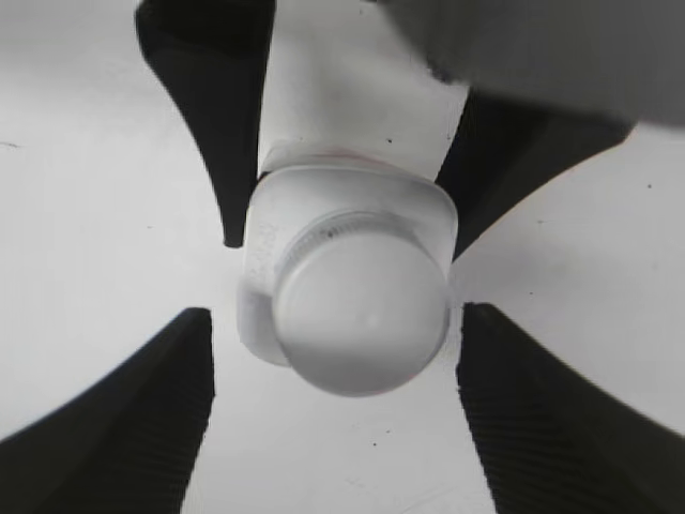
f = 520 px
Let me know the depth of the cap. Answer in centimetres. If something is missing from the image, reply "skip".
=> 11.8 cm.
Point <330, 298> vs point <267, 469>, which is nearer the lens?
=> Point <330, 298>.
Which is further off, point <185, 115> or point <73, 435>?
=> Point <185, 115>.
